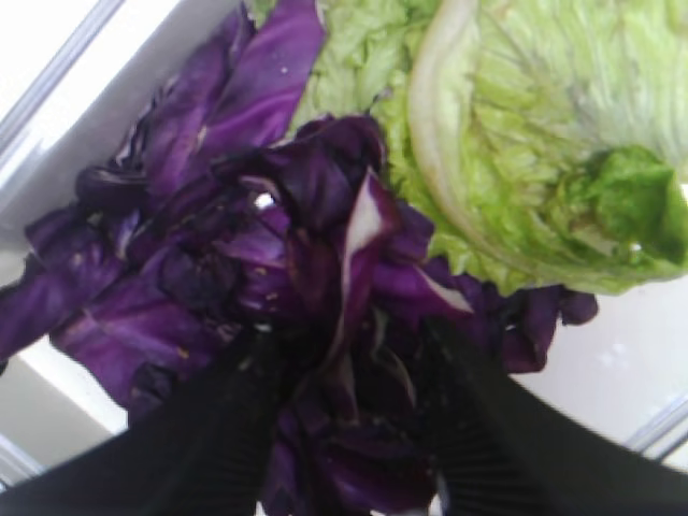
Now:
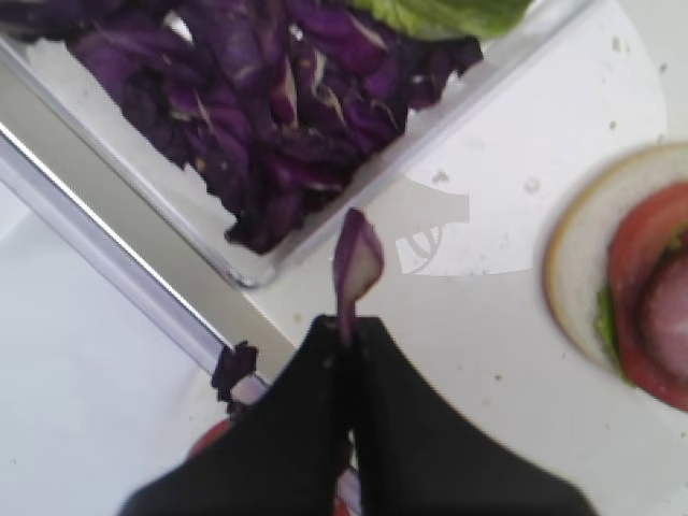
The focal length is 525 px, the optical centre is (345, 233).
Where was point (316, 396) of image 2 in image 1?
on the gripper
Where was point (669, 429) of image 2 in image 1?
out of view
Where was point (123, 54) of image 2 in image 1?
[123, 345]
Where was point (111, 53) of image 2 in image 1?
[107, 344]
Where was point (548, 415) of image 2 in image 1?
out of view
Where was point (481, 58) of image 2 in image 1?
[598, 311]
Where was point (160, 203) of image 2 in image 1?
hidden
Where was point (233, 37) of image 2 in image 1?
[266, 297]
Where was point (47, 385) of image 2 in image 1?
out of view
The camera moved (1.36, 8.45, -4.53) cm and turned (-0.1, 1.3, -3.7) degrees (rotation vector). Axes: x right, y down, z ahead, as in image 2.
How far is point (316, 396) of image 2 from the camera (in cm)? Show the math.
Same point in image 1: it moves with the camera, so can't triangulate
Depth by eye ≈ 8.2 cm
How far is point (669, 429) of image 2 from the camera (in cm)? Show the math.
Same point in image 1: out of view, so can't triangulate
Depth by eye ≈ 22.6 cm
